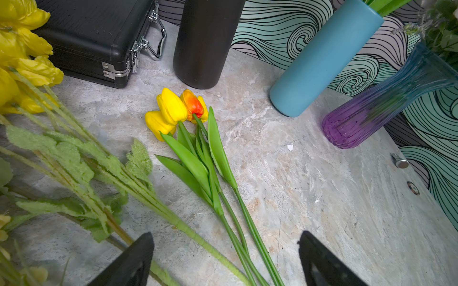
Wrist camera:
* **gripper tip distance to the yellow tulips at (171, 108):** 0.167 m
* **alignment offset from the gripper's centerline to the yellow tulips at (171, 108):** left: 0.072 m, up: 0.034 m
